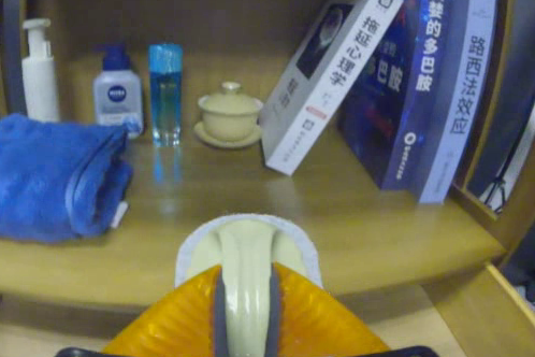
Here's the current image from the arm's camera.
The lidded cup — how wide is it in reality?
0.070 meters.

Tell me the distance from the camera to the white pump bottle @ (40,73).
0.368 meters.

I'd like to know which is nearer the camera: the wooden countertop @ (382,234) or the small white bottle @ (117,100).
The wooden countertop.

Check which of the folded blue towel and the blue bottle @ (165,93) is farther from the camera.
The blue bottle.

